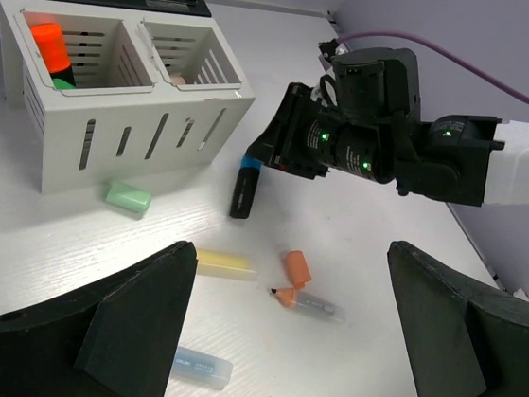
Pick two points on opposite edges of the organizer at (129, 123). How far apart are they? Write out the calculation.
Real size ≈ 23.0 cm
Edges: (6, 95), (242, 73)
Apparent size = √((242 − 6)² + (95 − 73)²) = 237 px
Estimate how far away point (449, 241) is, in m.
0.685
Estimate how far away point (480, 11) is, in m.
0.668
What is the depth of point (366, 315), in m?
0.497
